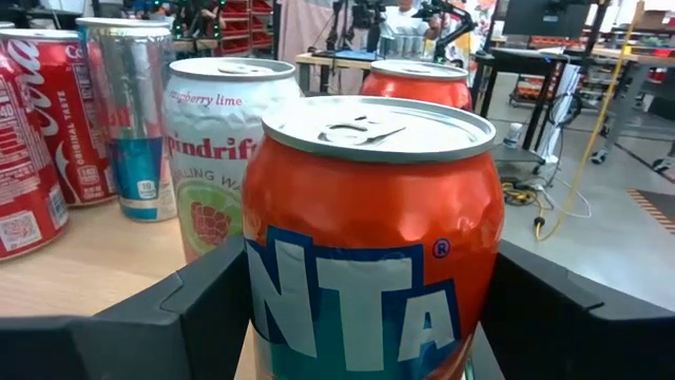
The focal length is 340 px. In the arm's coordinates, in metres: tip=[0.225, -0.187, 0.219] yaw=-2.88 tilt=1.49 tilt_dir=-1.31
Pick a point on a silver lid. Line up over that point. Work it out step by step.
Silver lid: at (371, 118)
Spot straight below the gripper: (368, 245)
Offset right in the image ≈ -0.004 m
Offset up in the image ≈ -0.011 m, after correcting for the viewing angle (in raw pixels, the point is above the landing spot)
Image right, in the arm's axes = (cos(yaw), sin(yaw)) = (cos(-2.88), sin(-2.88)) = (-0.966, -0.259)
Image up, in the arm's axes = (-sin(yaw), cos(yaw)) = (0.259, -0.966)
Move = offset right × image right + offset up × image up = -0.004 × (-0.966, -0.259) + (-0.011) × (0.259, -0.966) = (0.001, 0.012) m
New position = tip + move = (0.225, -0.187) + (0.001, 0.012) = (0.226, -0.175) m
Length of the move = √(0.001² + 0.012²) = 0.012 m
Lined up to begin with (within 0.02 m)? 0.012 < 0.02, so yes
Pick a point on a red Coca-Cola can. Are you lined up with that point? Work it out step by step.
Red Coca-Cola can: at (31, 137)
Spot straight below the gripper: (368, 245)
Offset right in the image ≈ -0.187 m
Offset up in the image ≈ 0.098 m
Image right, in the arm's axes = (cos(yaw), sin(yaw)) = (cos(-2.88), sin(-2.88)) = (-0.966, -0.259)
Image up, in the arm's axes = (-sin(yaw), cos(yaw)) = (0.259, -0.966)
Move = offset right × image right + offset up × image up = -0.187 × (-0.966, -0.259) + 0.098 × (0.259, -0.966) = (0.206, -0.046) m
New position = tip + move = (0.225, -0.187) + (0.206, -0.046) = (0.431, -0.233) m
Length of the move = √(0.206² + (-0.046)²) = 0.211 m
Lined up (within 0.02 m)? 0.211 ≥ 0.02, so no
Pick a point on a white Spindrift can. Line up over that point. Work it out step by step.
White Spindrift can: at (219, 148)
Spot straight below the gripper: (368, 245)
Offset right in the image ≈ -0.058 m
Offset up in the image ≈ 0.040 m
Image right, in the arm's axes = (cos(yaw), sin(yaw)) = (cos(-2.88), sin(-2.88)) = (-0.966, -0.259)
Image up, in the arm's axes = (-sin(yaw), cos(yaw)) = (0.259, -0.966)
Move = offset right × image right + offset up × image up = -0.058 × (-0.966, -0.259) + 0.040 × (0.259, -0.966) = (0.066, -0.024) m
New position = tip + move = (0.225, -0.187) + (0.066, -0.024) = (0.291, -0.211) m
Length of the move = √(0.066² + (-0.024)²) = 0.070 m
Lined up to begin with (within 0.02 m)? 0.070 ≥ 0.02, so no
